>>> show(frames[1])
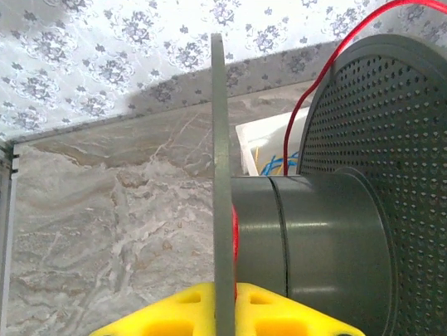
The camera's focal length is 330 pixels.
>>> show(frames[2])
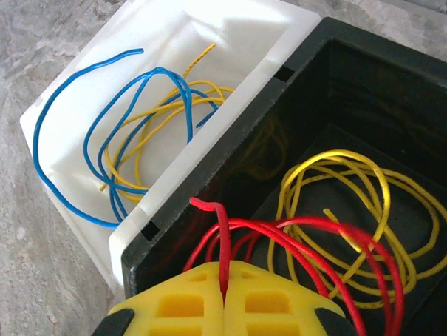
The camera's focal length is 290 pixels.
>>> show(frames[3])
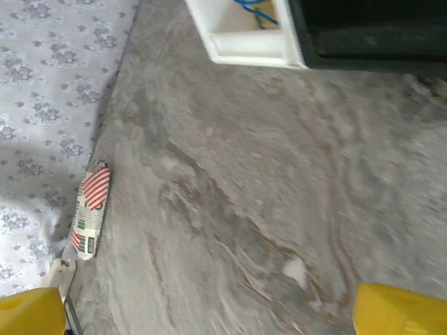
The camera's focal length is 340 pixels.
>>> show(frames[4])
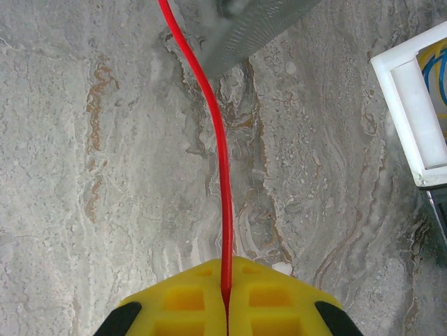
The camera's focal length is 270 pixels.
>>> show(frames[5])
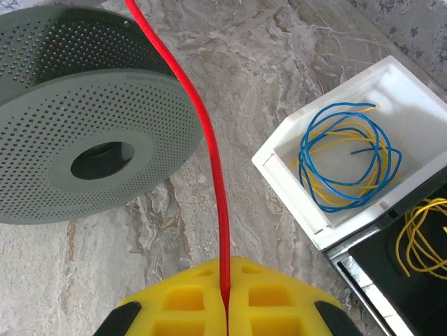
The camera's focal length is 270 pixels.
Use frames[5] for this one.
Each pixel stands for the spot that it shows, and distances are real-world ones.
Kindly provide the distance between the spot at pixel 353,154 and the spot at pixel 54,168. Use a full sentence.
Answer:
As the crow flies, the spot at pixel 353,154 to the spot at pixel 54,168 is 315 mm.
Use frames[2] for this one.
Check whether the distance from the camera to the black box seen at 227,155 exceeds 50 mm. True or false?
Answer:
True
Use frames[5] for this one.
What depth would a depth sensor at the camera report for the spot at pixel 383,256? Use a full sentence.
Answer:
Measured from the camera, the spot at pixel 383,256 is 288 mm away.
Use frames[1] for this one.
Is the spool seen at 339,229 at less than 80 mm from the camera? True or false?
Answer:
False
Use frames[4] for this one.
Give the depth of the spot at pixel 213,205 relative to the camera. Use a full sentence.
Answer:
The distance between the lens and the spot at pixel 213,205 is 227 mm.
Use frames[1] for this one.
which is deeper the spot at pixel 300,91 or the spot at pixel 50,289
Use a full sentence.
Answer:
Of the spot at pixel 300,91 and the spot at pixel 50,289, the one with the larger depth is the spot at pixel 300,91.
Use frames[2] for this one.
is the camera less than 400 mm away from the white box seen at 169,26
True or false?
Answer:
True
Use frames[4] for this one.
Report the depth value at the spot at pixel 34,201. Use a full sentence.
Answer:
Relative to the camera, the spot at pixel 34,201 sits at a depth of 197 mm.
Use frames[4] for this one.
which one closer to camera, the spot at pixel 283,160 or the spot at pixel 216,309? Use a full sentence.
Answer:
Of the spot at pixel 283,160 and the spot at pixel 216,309, the lower depth value goes to the spot at pixel 216,309.
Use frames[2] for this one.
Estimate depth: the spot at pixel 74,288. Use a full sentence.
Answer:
The spot at pixel 74,288 is at a depth of 217 mm.
